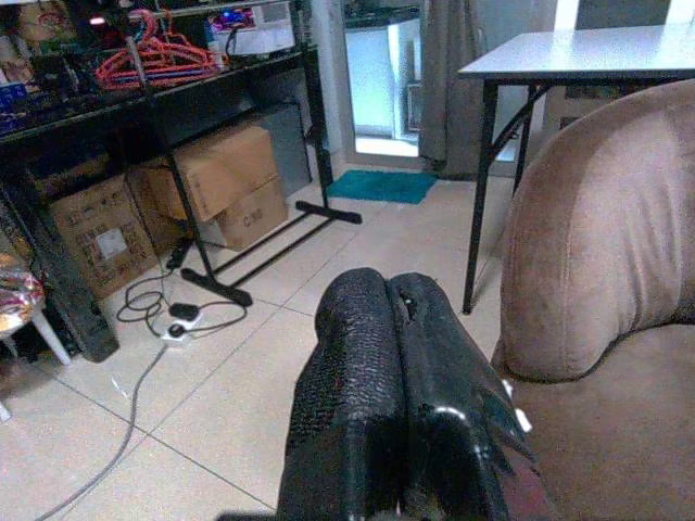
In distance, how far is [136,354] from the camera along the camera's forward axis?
4.373ft

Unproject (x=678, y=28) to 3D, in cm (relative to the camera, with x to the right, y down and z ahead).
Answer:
(82.3, -58.3, 114.4)

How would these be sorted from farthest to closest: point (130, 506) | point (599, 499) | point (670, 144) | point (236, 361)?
point (236, 361) > point (130, 506) > point (670, 144) > point (599, 499)

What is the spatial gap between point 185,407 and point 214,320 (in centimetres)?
33.2

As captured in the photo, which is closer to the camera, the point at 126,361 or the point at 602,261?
the point at 602,261

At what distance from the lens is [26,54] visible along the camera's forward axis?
60.70 inches

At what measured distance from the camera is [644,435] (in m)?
0.559

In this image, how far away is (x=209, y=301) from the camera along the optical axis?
1511 millimetres

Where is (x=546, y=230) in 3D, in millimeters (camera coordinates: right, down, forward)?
(253, -36, 587)

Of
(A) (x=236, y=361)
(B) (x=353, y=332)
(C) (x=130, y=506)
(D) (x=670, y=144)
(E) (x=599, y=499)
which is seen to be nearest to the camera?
(B) (x=353, y=332)

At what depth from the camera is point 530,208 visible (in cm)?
61.2

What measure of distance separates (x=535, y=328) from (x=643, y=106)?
398mm

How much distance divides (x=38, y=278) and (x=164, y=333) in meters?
0.359

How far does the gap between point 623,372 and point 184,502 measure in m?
0.883

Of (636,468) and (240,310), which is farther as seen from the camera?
(240,310)

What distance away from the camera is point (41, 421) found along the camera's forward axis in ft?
3.810

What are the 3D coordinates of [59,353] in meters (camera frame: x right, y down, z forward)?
(-0.864, 0.280, 1.300)

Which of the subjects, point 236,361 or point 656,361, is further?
point 236,361

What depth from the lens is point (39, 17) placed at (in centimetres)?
147.5

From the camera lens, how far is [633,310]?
0.676 metres

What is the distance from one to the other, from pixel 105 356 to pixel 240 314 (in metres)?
0.410

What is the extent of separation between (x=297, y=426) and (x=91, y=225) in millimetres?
1694

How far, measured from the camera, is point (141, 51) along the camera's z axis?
3.956 feet
